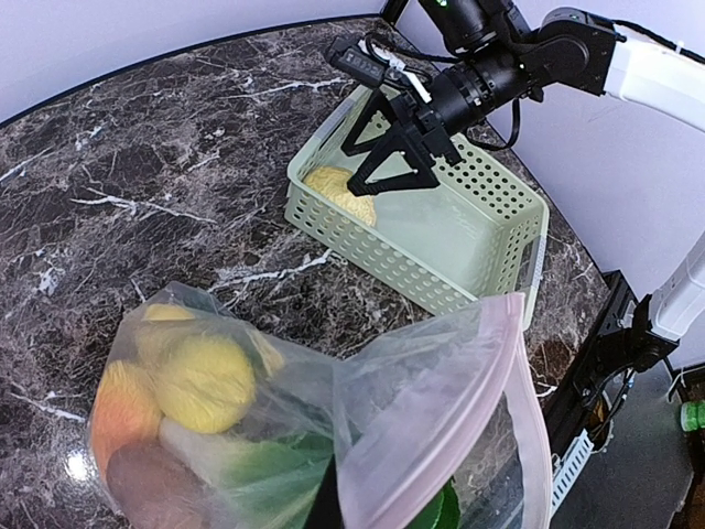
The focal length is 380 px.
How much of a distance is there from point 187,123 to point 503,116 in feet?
1.86

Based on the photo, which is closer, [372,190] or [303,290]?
[372,190]

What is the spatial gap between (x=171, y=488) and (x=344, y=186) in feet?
0.98

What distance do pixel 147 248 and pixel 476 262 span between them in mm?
399

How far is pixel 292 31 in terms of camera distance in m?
0.55

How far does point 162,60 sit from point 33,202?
270 mm

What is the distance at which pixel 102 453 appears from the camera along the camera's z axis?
20.5cm

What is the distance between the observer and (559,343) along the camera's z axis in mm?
485

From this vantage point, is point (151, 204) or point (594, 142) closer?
point (151, 204)

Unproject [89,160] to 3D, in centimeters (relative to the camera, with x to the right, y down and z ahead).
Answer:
(-29.2, -12.2, 35.6)

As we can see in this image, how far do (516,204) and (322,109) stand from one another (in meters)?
0.30

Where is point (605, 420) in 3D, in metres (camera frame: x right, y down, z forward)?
(0.412, 0.242, 0.462)

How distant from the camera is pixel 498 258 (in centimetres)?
48.4

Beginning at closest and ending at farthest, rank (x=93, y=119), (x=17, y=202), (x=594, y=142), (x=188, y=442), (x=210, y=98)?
(x=188, y=442) < (x=17, y=202) < (x=93, y=119) < (x=210, y=98) < (x=594, y=142)

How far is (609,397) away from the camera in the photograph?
1.563 ft

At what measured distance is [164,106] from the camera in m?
0.42

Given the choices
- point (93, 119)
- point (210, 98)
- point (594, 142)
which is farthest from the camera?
point (594, 142)

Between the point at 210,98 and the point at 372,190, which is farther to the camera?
the point at 210,98

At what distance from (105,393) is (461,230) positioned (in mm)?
448

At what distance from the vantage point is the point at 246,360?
238 millimetres

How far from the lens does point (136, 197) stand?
0.36 meters

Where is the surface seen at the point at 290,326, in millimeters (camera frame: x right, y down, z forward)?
(-52, 60, 369)

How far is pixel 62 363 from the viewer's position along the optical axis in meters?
0.28
